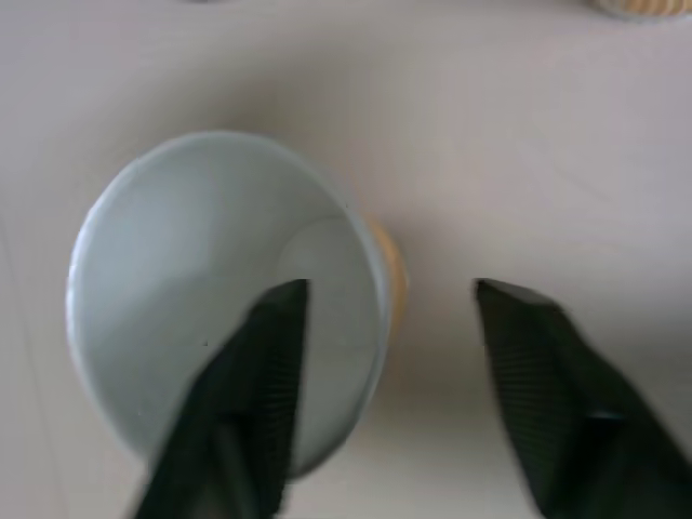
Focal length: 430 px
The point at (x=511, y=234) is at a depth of 15.1 centimetres.
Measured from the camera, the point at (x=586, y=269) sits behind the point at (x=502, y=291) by 5.6 centimetres.
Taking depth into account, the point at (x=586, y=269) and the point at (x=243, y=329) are 12.2 centimetres apart.
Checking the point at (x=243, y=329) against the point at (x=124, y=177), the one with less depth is the point at (x=243, y=329).
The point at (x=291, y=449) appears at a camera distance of 8.1 centimetres.
